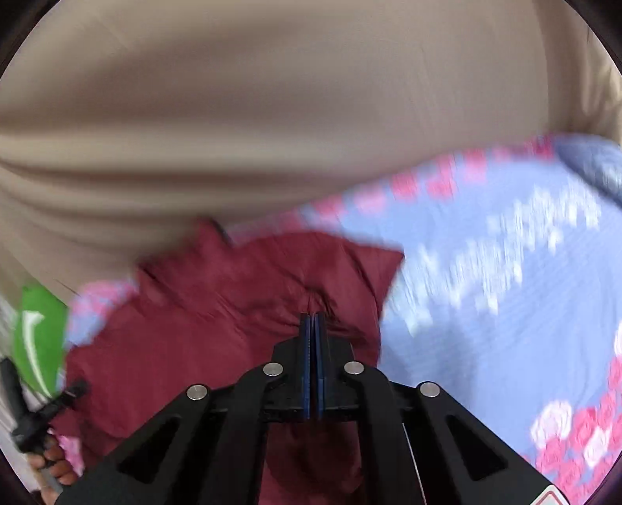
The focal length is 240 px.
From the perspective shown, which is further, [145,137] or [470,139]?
[470,139]

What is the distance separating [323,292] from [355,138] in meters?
0.175

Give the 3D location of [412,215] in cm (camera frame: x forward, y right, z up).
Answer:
(20.9, 9.4, 3.4)

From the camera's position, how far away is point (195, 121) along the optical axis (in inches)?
8.05

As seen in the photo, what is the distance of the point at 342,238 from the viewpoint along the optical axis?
20.8 centimetres

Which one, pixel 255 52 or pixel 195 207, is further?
pixel 195 207

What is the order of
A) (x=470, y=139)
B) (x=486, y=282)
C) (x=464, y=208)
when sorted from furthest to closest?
(x=470, y=139) > (x=464, y=208) > (x=486, y=282)

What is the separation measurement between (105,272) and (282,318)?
0.459 metres

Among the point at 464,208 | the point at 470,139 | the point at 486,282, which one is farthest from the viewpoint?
the point at 470,139

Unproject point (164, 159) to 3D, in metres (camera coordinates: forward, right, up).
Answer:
(0.230, -0.172, 0.109)

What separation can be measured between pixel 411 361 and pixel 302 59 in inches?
10.58

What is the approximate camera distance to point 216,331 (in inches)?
8.16

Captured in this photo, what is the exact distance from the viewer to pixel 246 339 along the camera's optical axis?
19.3 cm

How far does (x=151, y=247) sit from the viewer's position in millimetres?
344

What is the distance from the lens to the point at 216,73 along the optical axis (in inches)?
6.67

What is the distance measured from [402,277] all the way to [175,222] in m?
0.307

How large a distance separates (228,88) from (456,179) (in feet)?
0.794

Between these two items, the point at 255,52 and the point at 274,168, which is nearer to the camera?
the point at 255,52

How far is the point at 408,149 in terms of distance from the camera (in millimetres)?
258

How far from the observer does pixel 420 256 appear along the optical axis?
0.185 m

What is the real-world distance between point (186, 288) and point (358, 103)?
277mm

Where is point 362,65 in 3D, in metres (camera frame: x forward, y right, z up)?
(0.182, 0.051, 0.185)

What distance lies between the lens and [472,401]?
10.8cm
